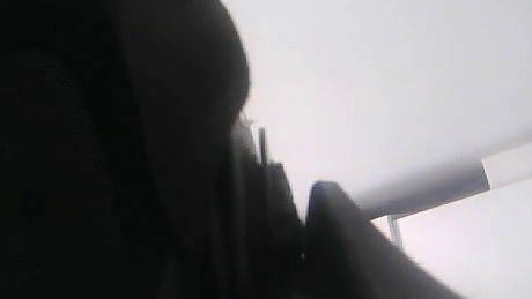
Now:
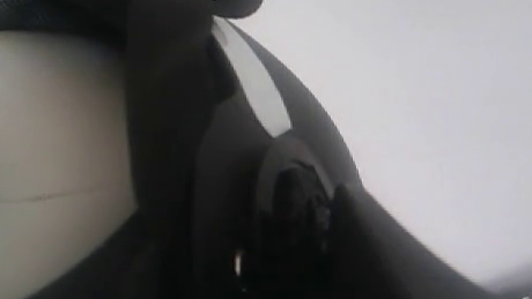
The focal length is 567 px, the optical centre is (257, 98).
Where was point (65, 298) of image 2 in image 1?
on the gripper
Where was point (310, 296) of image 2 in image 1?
on the gripper
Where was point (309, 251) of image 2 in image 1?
on the gripper
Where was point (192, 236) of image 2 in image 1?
on the gripper
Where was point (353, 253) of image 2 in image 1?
on the gripper
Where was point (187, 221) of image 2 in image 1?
on the gripper
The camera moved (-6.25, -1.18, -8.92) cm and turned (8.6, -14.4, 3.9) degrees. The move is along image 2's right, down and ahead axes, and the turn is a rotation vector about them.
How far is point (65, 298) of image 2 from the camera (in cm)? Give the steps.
Same point in image 1: it moves with the camera, so can't triangulate
Depth ≈ 7.4 cm
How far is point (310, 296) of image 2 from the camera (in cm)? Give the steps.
Same point in image 1: it moves with the camera, so can't triangulate
Depth ≈ 10.9 cm
